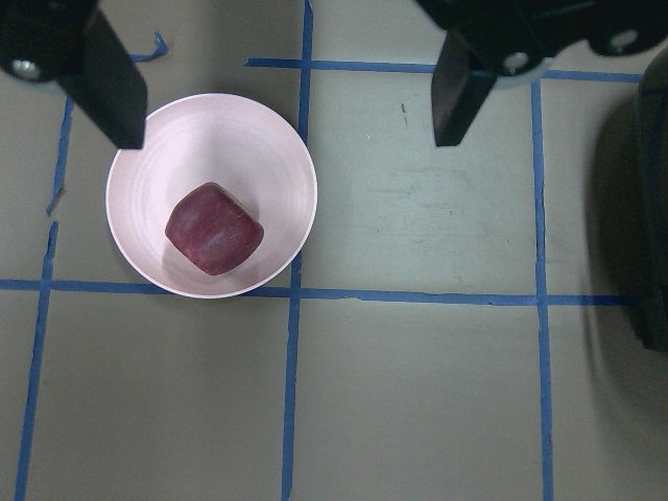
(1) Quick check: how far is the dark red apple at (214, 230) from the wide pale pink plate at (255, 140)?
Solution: 0.128 metres.
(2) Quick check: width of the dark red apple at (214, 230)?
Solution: 0.074 metres.
